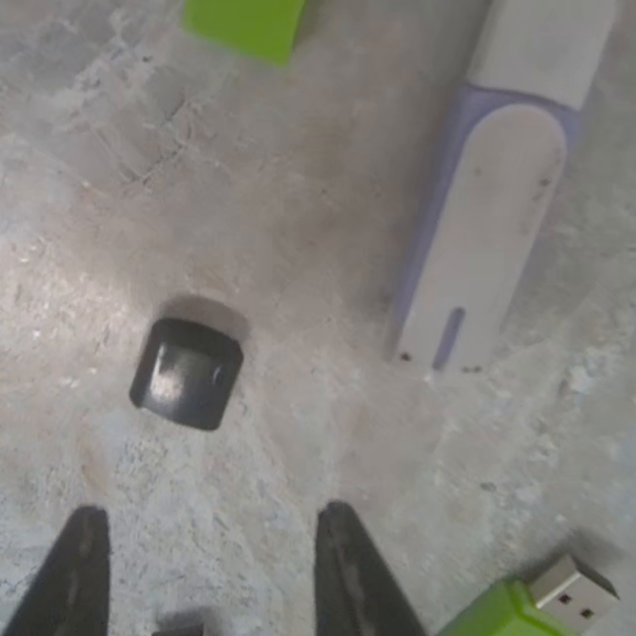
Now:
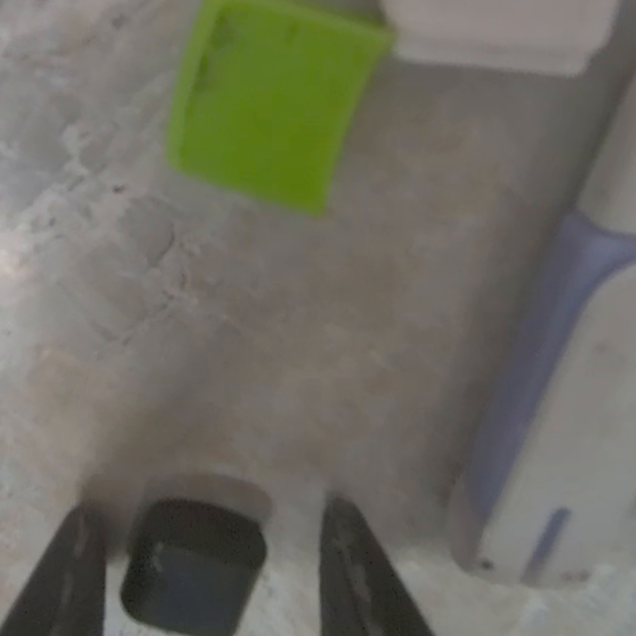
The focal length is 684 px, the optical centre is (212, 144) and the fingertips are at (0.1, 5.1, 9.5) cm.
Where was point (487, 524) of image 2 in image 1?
[405, 321]
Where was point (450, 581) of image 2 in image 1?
[384, 403]
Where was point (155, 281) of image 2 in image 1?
[169, 132]
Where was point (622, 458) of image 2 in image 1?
[498, 265]
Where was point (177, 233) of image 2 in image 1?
[186, 95]
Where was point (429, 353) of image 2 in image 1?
[366, 199]
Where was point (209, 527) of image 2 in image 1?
[200, 334]
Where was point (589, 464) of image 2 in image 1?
[475, 270]
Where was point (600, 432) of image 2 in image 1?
[481, 243]
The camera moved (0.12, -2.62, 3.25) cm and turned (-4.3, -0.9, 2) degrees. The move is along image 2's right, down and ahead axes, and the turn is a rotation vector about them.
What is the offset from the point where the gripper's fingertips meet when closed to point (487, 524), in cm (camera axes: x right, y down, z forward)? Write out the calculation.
Same point in image 1: (405, 321)
Lens distortion: small
With the camera's turn undone = (405, 321) rotated by (4.3, 0.9, -2) degrees = (419, 261)
Parallax in y = 261 - 524 = -263 px
Pixels from centre = 261 - 144 = 117 px
Depth = (focal length * move down - pixels from centre * move ahead) / parallax = (684 * (-2.62) - 117 * 3.25) / (-263) = (-1792.08 - 380.25) / (-263) = -2172.33 / (-263) = 8.3 cm
Right of the camera ≈ 3.3 cm
Down from the camera ≈ 4.3 cm
Offset = (right, down, depth) - fingertips = (3.3, 4.3, 8.3) - (0.1, 5.1, 9.5) = (3.2, -0.8, -1.2) cm
Between the fingers? maybe
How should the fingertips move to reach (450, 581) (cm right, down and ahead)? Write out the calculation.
Same point in image 1: (384, 403)
Lens distortion: small
With the camera's turn undone = (384, 403) rotated by (4.3, 0.9, -2) degrees = (399, 341)
Parallax in y = 341 - 581 = -240 px
Pixels from centre = 341 - 144 = 197 px
Depth = (focal length * move down - pixels from centre * move ahead) / parallax = (684 * (-2.62) - 197 * 3.25) / (-240) = (-1792.08 - 640.25) / (-240) = -2432.33 / (-240) = 10.1 cm
Right of the camera ≈ 3.5 cm
Down from the camera ≈ 6.0 cm
Offset = (right, down, depth) - fingertips = (3.5, 6.0, 10.1) - (0.1, 5.1, 9.5) = (3.4, 0.9, 0.6) cm
Between the fingers? maybe
